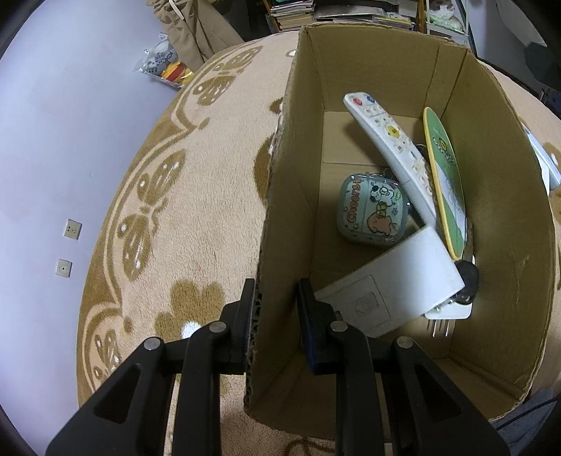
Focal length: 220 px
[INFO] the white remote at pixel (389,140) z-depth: 13.0 centimeters.
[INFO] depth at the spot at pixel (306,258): 14.8 centimeters.
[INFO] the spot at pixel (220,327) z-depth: 7.5 centimeters.
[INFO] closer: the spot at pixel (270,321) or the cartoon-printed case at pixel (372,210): The spot at pixel (270,321).
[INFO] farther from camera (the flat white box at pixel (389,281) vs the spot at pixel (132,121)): The spot at pixel (132,121).
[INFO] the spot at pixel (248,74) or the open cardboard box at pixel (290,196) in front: The open cardboard box at pixel (290,196).
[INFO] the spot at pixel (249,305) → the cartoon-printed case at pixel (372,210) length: 10.9 centimeters.
